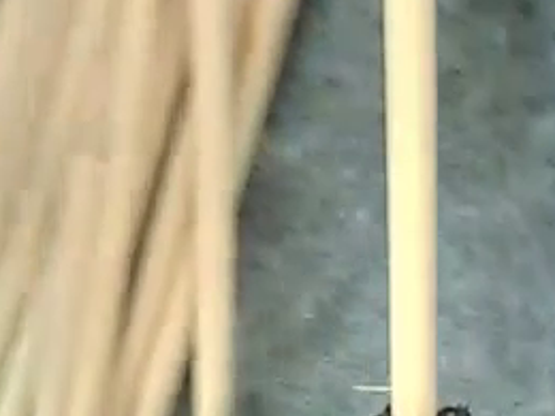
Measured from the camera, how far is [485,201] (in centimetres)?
14.0

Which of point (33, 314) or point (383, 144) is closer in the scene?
point (383, 144)

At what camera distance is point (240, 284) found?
156mm

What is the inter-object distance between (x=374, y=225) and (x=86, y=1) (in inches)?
2.04

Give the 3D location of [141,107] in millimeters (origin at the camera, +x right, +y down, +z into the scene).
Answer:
(-20, -15, 150)

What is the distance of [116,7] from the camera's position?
14.6 centimetres

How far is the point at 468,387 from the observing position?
14.8 centimetres

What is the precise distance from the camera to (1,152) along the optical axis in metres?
0.157

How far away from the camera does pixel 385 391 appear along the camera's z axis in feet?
0.501

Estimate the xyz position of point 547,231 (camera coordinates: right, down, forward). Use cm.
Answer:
(4.0, 0.3, 13.9)

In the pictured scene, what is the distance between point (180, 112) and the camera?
151mm

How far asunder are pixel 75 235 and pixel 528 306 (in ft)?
0.235

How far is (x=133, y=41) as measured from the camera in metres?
0.147

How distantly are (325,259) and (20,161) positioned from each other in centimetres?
4.9

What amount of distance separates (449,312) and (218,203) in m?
0.039

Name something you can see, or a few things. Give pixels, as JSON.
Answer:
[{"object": "single chopstick", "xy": [408, 101]}]
